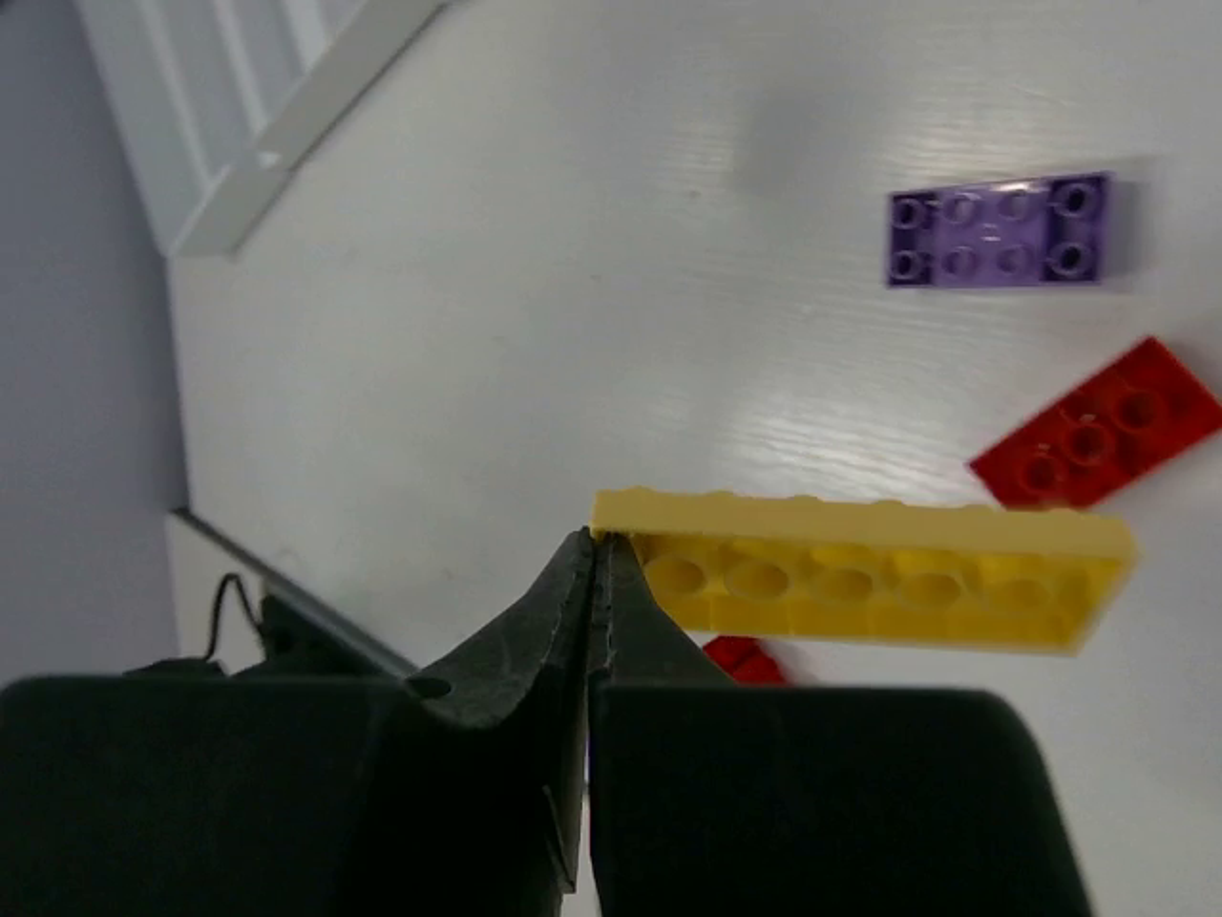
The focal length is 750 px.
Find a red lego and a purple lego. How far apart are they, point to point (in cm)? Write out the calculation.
Red lego: at (1142, 409), depth ≈ 21.3 cm
Purple lego: at (1028, 230), depth ≈ 22.2 cm
Offset in the image plane ≈ 6.1 cm
Depth offset = 22.2 − 21.3 = 0.9 cm
Total distance = √(offset in the image plane² + depth offset²) = √(6.1² + 0.9²) = 6.2 cm
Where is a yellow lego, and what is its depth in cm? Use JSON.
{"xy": [986, 577], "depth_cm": 14.6}
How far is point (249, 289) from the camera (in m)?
0.566
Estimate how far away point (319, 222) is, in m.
0.487
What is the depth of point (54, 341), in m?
0.641
